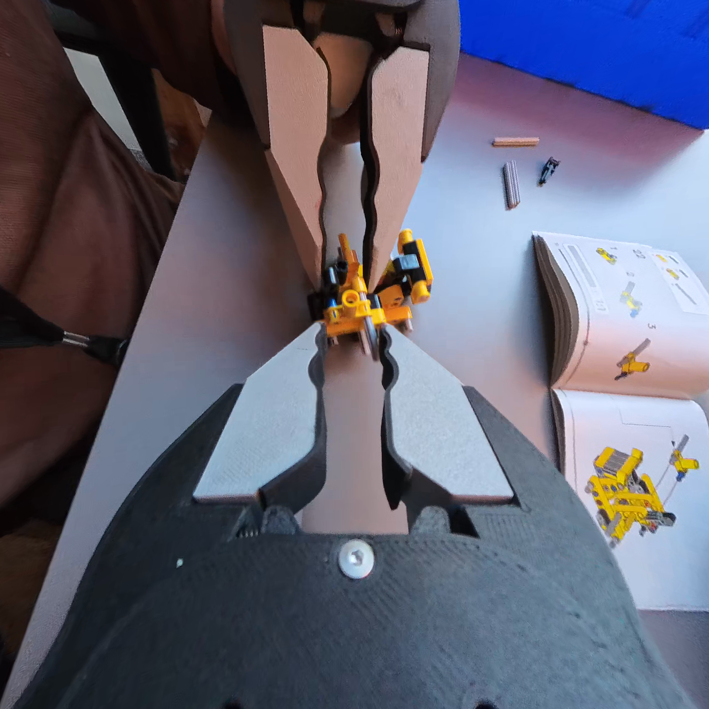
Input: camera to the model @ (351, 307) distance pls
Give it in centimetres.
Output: Around 14.1 centimetres
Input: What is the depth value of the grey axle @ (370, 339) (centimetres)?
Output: Around 14.8 centimetres
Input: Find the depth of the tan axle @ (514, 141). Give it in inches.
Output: Around 9.5 inches
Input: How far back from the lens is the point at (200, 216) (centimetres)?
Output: Around 19.8 centimetres
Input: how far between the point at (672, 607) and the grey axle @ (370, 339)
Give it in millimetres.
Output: Around 224 millimetres
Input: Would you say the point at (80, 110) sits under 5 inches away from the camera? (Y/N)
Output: N
